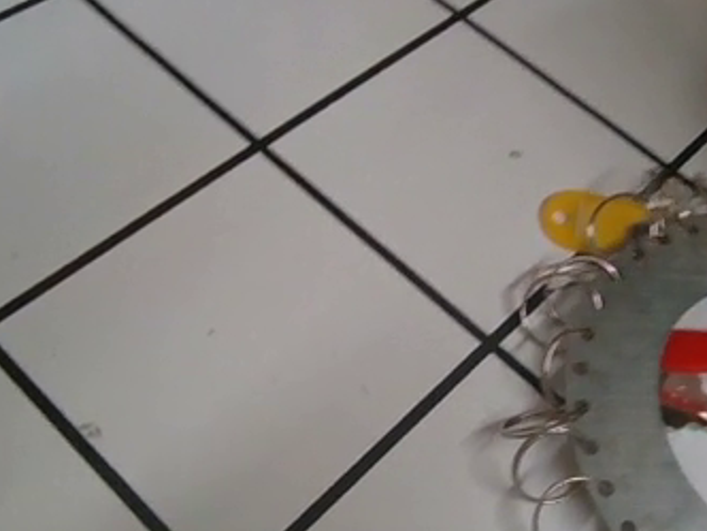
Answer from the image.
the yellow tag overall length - 3.5 centimeters
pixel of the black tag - no black tag visible
